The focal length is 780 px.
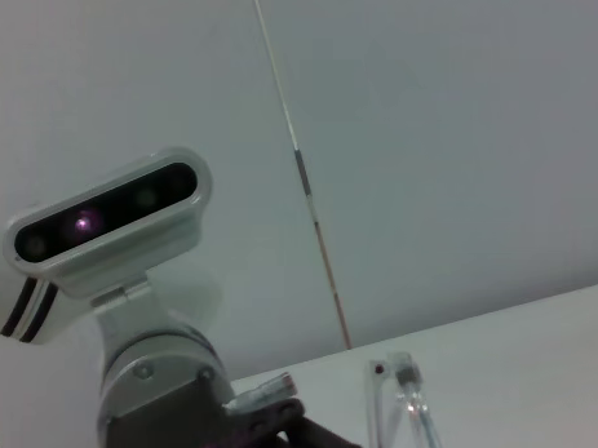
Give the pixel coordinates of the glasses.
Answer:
[412,446]

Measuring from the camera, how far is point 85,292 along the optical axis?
33.8 cm

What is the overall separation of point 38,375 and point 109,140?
0.25 m

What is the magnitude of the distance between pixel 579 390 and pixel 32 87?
50.7cm

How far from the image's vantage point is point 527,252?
0.76m

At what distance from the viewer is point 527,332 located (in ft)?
2.32

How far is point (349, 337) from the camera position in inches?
30.14

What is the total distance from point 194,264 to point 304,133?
160 millimetres

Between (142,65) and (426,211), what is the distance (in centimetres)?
28.8

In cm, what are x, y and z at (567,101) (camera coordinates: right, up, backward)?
(23.8, 10.9, -71.1)

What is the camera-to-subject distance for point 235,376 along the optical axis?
77.0cm

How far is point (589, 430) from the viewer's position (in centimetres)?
55.5

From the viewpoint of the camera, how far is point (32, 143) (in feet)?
2.24

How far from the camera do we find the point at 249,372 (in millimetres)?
769

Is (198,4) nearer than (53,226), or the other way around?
(53,226)

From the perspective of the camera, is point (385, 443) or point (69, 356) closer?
point (385, 443)

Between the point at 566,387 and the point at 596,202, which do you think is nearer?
the point at 566,387

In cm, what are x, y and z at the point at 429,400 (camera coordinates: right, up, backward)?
(10.6, -14.4, -63.7)
